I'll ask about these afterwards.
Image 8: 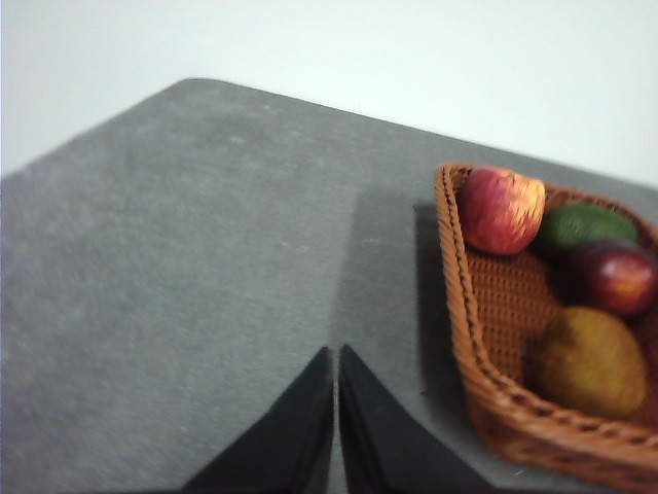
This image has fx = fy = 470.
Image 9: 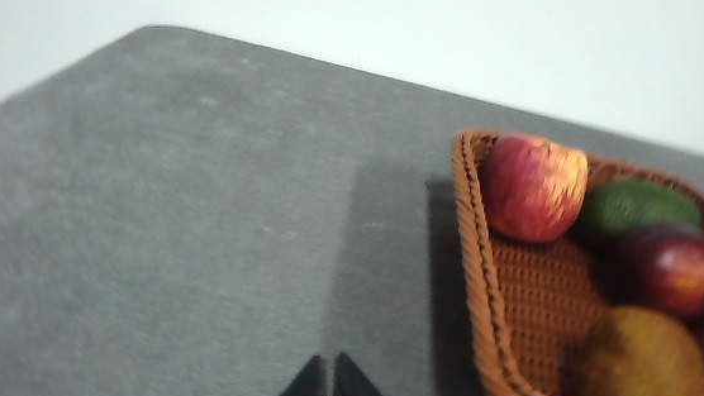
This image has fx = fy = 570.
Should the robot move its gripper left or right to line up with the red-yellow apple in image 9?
right
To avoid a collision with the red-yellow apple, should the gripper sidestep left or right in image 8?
left
